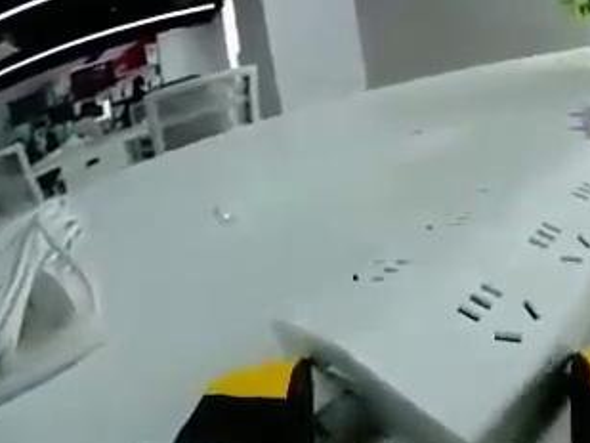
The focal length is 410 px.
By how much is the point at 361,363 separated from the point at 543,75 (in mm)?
806

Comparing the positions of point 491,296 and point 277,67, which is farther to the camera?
point 277,67

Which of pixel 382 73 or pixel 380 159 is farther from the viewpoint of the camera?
pixel 382 73

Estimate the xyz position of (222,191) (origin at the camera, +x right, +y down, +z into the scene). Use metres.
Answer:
(-0.073, -0.027, 0.400)

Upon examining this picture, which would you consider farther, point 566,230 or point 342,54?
point 342,54

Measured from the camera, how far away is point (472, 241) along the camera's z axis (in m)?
0.13

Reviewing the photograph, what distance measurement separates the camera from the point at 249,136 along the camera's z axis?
2.210 ft

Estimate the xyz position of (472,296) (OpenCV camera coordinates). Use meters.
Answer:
(0.049, 0.023, 0.106)

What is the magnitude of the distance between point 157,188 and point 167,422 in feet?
1.31

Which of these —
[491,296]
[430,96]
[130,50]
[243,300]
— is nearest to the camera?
[491,296]

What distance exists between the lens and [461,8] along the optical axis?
2298mm

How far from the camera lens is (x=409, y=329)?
0.330 feet

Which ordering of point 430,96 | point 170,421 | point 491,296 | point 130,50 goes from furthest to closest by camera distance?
point 130,50 → point 430,96 → point 170,421 → point 491,296

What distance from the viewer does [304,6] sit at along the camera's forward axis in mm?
2383

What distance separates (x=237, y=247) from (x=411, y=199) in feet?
0.40

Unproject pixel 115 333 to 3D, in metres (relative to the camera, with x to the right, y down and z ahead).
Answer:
(-0.104, 0.062, 0.205)

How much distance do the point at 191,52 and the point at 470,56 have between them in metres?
3.41

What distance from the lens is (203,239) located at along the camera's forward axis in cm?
29.8

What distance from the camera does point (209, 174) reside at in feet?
1.60

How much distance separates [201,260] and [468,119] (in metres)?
0.35

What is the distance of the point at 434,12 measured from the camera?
251.4cm

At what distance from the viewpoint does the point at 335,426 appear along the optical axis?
0.11 m

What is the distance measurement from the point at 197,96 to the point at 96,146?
0.79 metres
